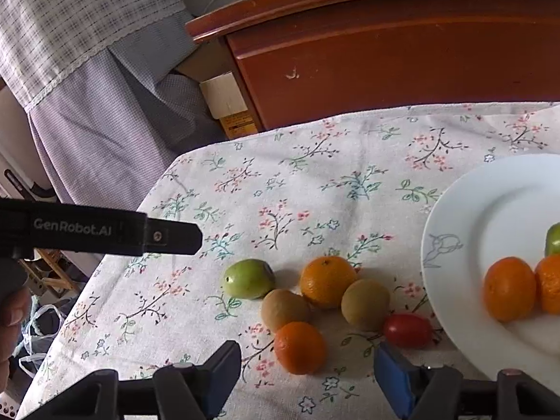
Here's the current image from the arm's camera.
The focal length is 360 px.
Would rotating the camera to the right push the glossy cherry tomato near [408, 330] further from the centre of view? no
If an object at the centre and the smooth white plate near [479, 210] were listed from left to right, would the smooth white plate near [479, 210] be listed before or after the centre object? after
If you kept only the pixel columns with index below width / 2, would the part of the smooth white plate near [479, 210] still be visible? no
